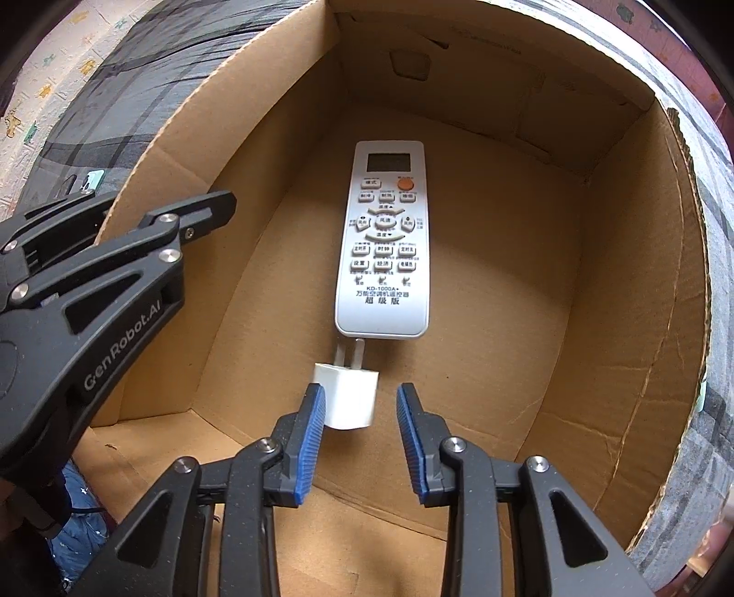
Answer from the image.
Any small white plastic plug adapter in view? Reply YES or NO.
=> YES
